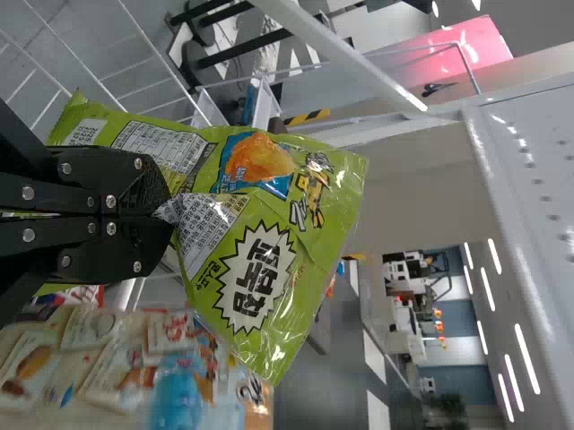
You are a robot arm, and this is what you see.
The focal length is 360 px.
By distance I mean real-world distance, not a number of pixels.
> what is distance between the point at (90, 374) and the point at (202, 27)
103.2 in or so.
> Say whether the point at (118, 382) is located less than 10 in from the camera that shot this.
yes
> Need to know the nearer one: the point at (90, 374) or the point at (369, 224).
The point at (90, 374), I think.
